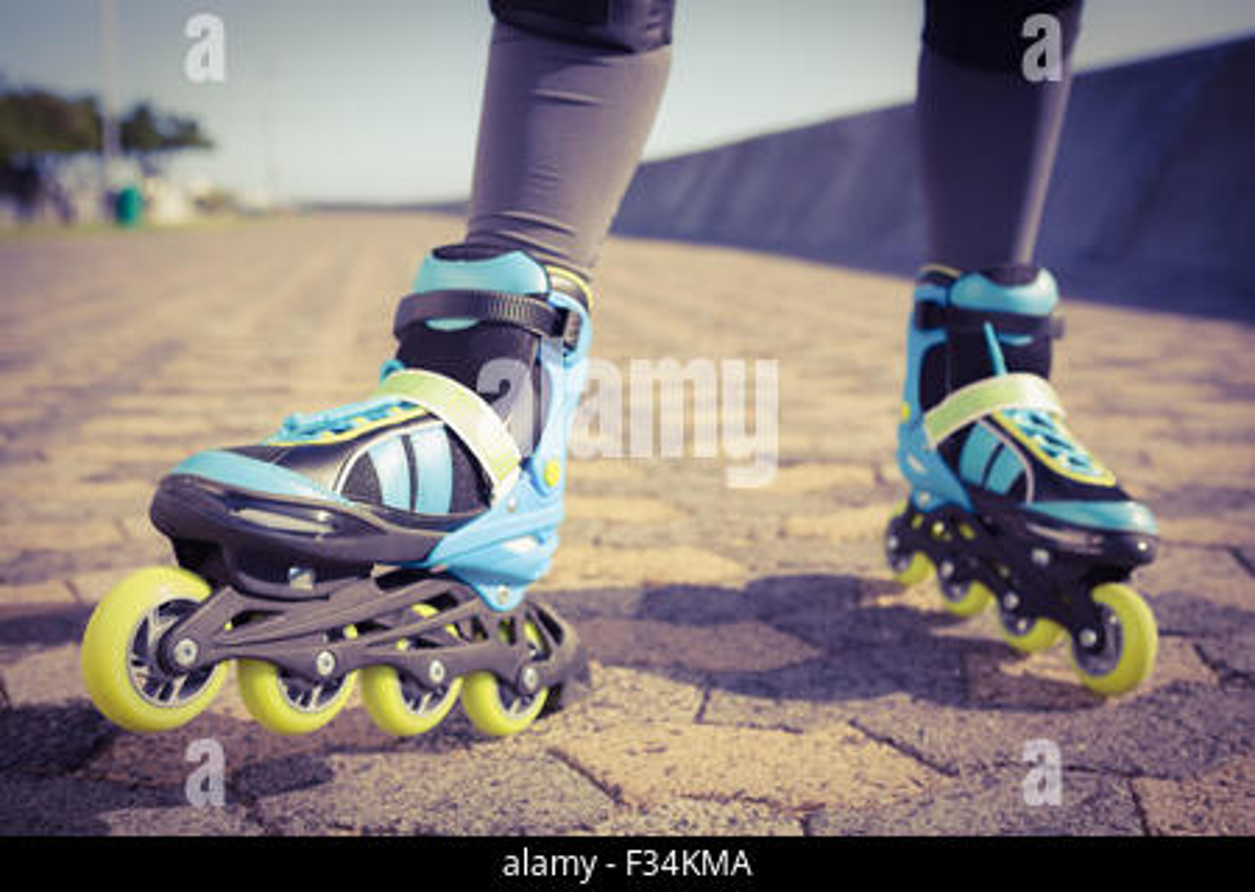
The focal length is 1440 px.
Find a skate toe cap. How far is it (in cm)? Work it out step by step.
Position in the image: (252, 475)
Endpoints: (179, 464), (344, 500)
Size in the image = √((344 − 179)² + (500 − 464)²) = 169 px
Physical size ≈ 7.8 cm
Distance = focal length × physical size / size in the image = 1440 × 7.8 / 169 = 66.5 cm
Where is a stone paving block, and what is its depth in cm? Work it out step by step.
Position in the image: (746, 765)
Endpoints: (556, 751), (938, 776)
Size in the image = √((938 − 556)² + (776 − 751)²) = 383 px
Physical size ≈ 19.9 cm
Distance = focal length × physical size / size in the image = 1440 × 19.9 / 383 = 74.8 cm
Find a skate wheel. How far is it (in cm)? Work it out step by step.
Position in the image: (135, 653)
Endpoints: (143, 731), (149, 567)
Size in the image = √((149 − 143)² + (731 − 567)²) = 164 px
Physical size ≈ 7.1 cm
Distance = focal length × physical size / size in the image = 1440 × 7.1 / 164 = 62.3 cm
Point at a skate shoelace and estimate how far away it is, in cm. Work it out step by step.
Position in the image: (341, 413)
Endpoints: (274, 439), (402, 366)
Size in the image = √((402 − 274)² + (439 − 366)²) = 147 px
Physical size ≈ 7.5 cm
Distance = focal length × physical size / size in the image = 1440 × 7.5 / 147 = 73.5 cm
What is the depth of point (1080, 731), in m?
0.79
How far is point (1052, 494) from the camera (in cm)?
86.3
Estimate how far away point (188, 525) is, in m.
0.65
